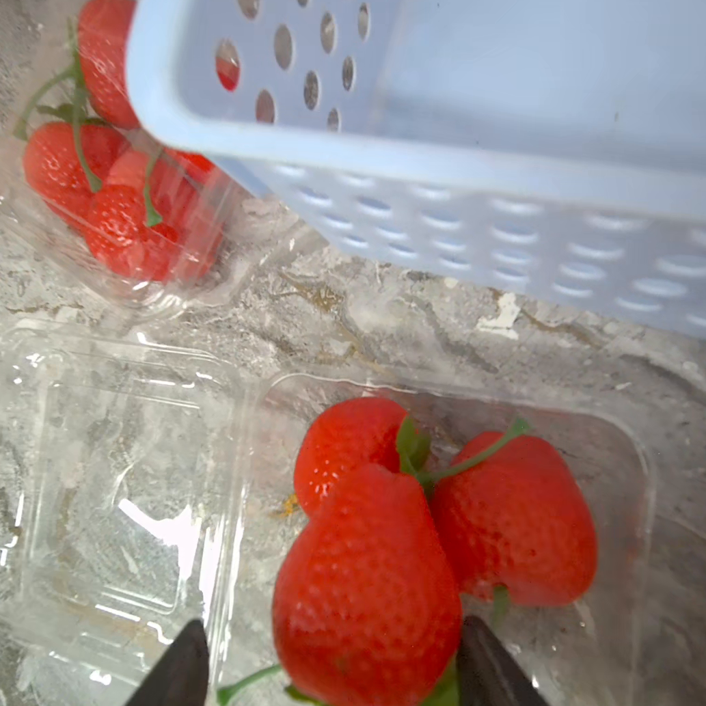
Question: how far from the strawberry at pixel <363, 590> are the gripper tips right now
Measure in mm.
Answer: 16 millimeters

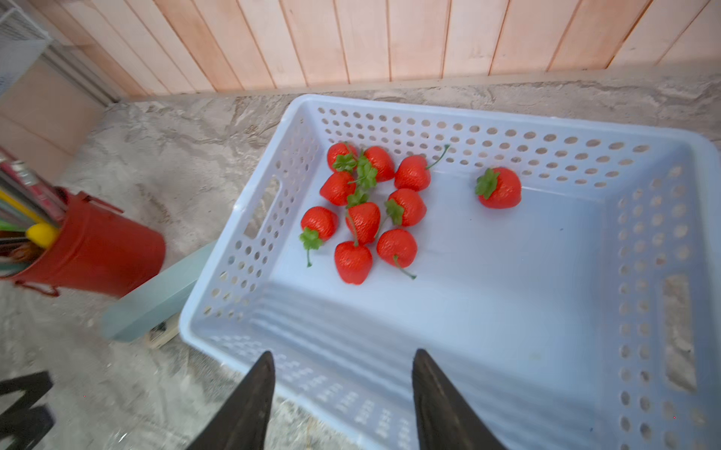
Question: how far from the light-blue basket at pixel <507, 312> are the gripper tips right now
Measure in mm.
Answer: 203 millimeters

